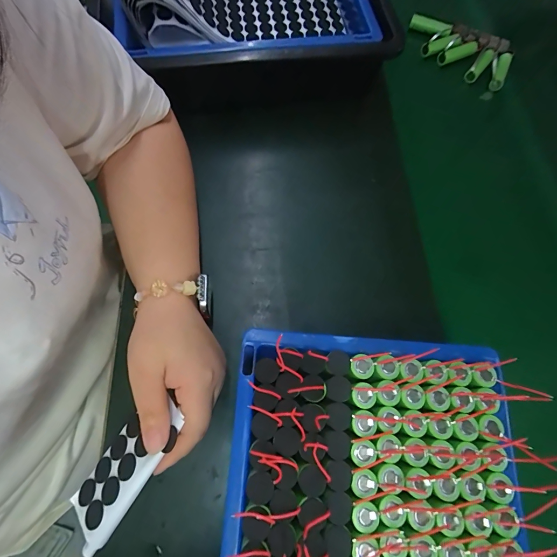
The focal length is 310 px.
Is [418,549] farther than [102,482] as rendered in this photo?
No

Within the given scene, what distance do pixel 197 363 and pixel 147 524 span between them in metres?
0.152

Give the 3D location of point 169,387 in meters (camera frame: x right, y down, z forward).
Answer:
(-0.082, 0.082, 0.235)

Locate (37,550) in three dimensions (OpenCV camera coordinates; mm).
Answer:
(-250, 282, 323)

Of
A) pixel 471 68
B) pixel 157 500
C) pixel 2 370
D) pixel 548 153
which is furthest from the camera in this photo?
pixel 548 153

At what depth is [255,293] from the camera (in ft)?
1.079

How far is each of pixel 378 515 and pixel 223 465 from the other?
13.6 centimetres

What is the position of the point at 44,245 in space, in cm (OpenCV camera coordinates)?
(-15.4, -2.2, 20.4)

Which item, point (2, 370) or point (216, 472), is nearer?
point (2, 370)

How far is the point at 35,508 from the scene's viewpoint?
302 mm

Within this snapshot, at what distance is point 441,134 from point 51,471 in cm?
74.5

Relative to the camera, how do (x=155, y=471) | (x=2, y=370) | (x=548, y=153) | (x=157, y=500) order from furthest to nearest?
(x=548, y=153), (x=157, y=500), (x=155, y=471), (x=2, y=370)

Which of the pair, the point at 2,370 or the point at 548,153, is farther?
the point at 548,153

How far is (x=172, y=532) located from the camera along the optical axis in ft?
0.852

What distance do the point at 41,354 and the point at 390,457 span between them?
0.808 ft

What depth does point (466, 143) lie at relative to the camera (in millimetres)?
568

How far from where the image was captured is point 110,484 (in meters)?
0.233

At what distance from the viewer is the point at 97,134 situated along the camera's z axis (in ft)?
0.837

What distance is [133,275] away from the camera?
27.4 cm

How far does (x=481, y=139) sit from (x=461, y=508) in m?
0.590

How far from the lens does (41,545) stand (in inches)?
12.79

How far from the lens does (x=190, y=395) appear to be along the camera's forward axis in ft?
0.744

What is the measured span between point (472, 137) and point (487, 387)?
1.678 ft
